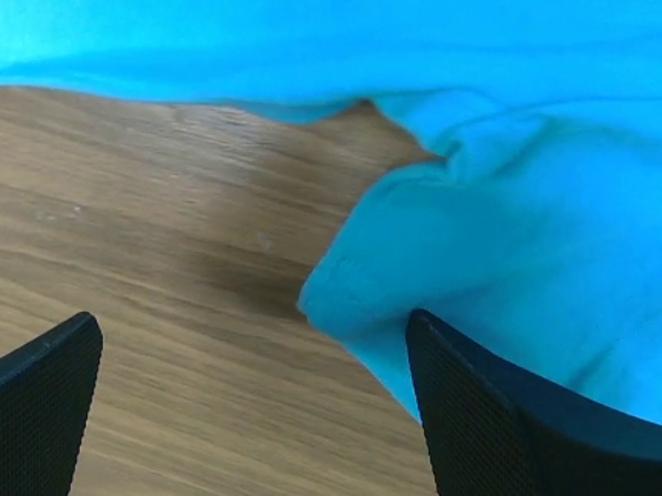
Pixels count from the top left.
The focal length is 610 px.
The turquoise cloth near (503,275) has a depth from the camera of 14.0 centimetres.
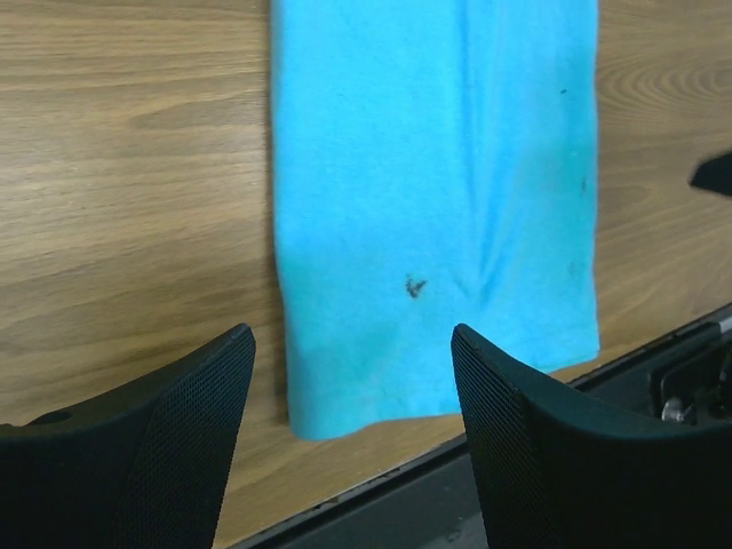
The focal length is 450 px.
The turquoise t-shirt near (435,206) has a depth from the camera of 23.0 centimetres.
